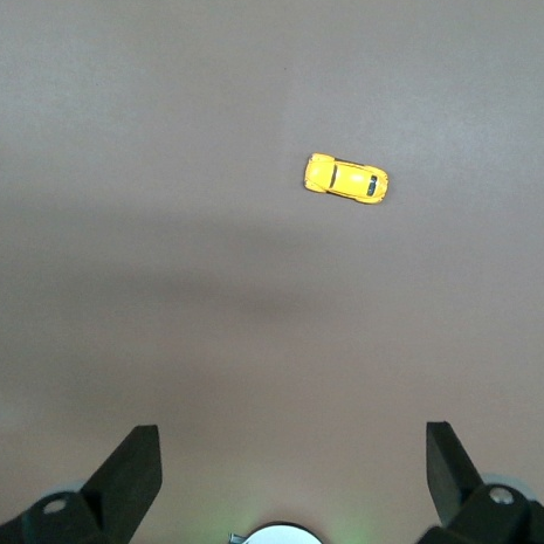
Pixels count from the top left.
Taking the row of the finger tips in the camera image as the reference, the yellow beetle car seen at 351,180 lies above it.
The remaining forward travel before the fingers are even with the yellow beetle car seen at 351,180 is 40.1 centimeters.
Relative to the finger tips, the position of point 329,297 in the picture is higher.
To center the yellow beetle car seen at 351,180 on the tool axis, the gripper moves 4.7 centimeters right and 11.6 centimeters up.
